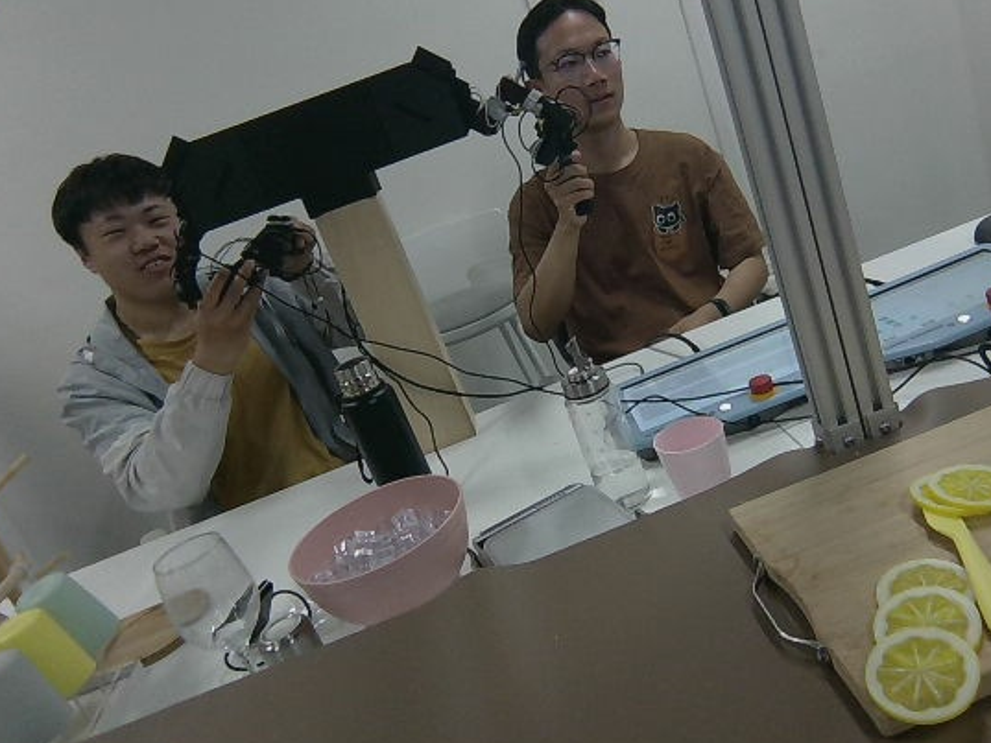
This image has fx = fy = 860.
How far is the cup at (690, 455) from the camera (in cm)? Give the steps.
True size ≈ 6.9 cm
Endpoints: (664, 469), (723, 439)
Size in the image = √((723 − 664)² + (469 − 439)²) = 66 px
Depth = focal length × true size ÷ size in the image = 860 × 6.9 ÷ 66 = 89.9 cm
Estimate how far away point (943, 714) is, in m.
0.430
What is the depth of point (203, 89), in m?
2.351
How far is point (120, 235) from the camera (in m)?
1.461
